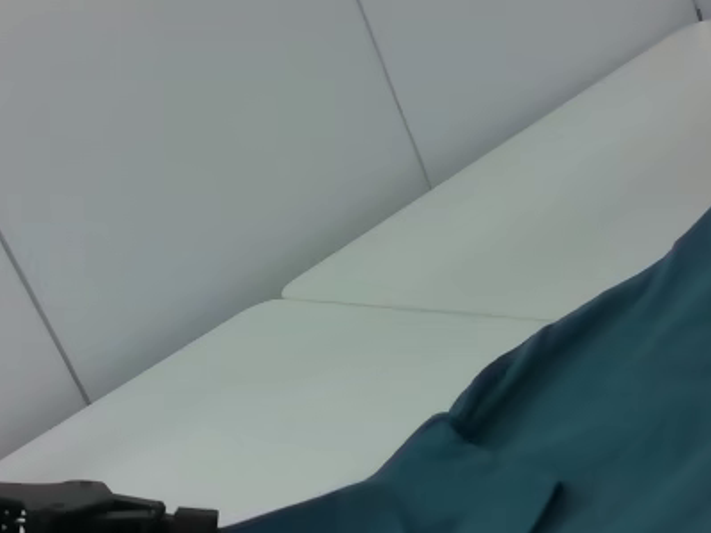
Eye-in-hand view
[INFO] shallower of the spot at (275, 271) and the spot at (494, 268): spot at (494, 268)
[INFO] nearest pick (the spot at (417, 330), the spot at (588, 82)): spot at (417, 330)
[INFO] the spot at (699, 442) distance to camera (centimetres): 45.9
